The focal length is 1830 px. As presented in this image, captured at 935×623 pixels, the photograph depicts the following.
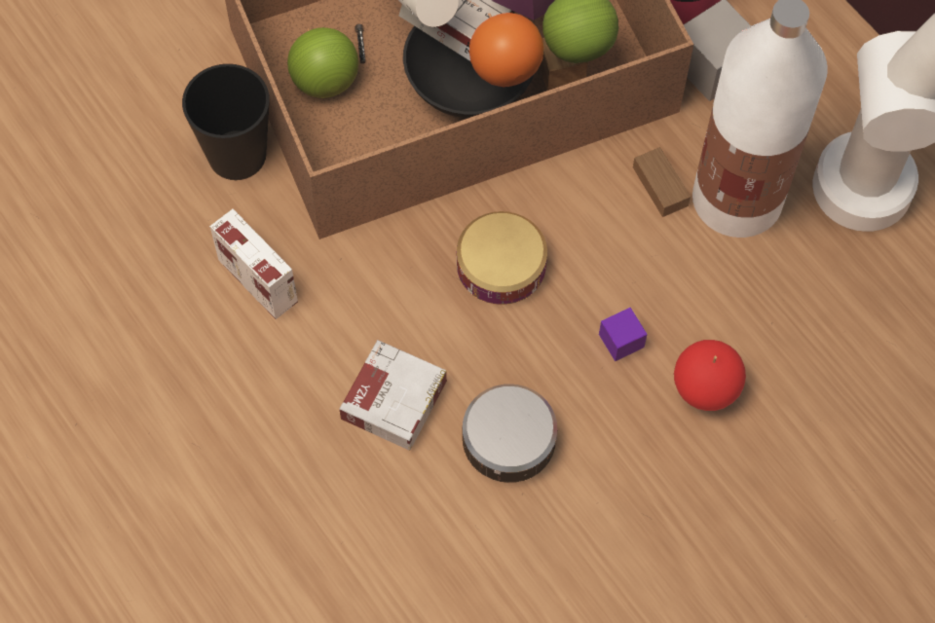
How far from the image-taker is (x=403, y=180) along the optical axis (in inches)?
67.51

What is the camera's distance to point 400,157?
1.674 meters

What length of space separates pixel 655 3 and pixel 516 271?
0.296 metres

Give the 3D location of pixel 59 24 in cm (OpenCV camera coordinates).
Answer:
(-41.3, -29.0, 185.4)

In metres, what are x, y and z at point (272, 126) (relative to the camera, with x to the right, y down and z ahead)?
(-0.192, -0.182, 1.798)

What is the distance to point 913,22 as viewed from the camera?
2931mm

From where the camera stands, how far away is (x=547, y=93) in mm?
1682

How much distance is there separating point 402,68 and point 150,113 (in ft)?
0.833

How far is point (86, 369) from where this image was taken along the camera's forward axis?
1691mm

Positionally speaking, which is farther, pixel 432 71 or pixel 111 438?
pixel 432 71

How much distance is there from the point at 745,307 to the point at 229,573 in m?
0.538

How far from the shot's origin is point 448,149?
169.7cm

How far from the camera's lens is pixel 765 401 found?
1681 mm

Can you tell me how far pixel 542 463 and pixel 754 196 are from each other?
12.41 inches

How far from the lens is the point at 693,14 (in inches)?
72.58

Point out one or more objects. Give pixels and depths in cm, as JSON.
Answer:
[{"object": "bottle", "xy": [759, 122], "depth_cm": 156.7}, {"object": "cup", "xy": [227, 113], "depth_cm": 177.3}]
